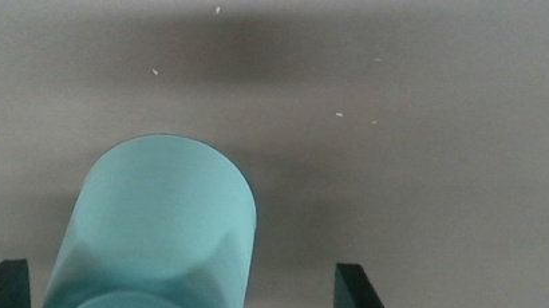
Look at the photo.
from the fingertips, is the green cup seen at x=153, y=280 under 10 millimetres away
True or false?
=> False
